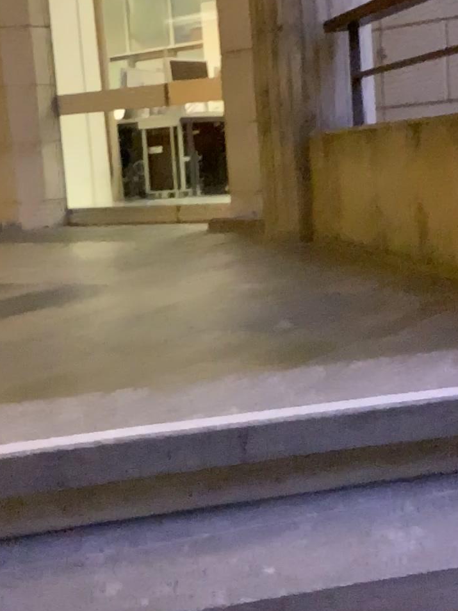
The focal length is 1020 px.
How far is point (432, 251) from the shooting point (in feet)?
10.6

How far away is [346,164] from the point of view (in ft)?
13.0

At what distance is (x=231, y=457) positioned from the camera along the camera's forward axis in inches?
69.0

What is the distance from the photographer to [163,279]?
3.54 meters

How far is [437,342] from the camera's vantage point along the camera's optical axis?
2.24m

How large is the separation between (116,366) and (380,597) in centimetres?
90

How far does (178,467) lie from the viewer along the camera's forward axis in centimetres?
173

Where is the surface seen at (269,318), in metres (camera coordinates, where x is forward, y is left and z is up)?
(2.68, -0.11, -0.03)

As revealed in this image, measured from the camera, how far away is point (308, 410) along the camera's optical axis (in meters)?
1.78

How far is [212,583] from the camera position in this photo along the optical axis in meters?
1.47

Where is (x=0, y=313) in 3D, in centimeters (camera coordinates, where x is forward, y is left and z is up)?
(306, 68, -2)

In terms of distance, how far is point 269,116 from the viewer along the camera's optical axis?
4.56m

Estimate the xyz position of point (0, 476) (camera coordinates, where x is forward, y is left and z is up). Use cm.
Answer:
(165, 37, -28)

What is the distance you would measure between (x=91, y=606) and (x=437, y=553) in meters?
0.51
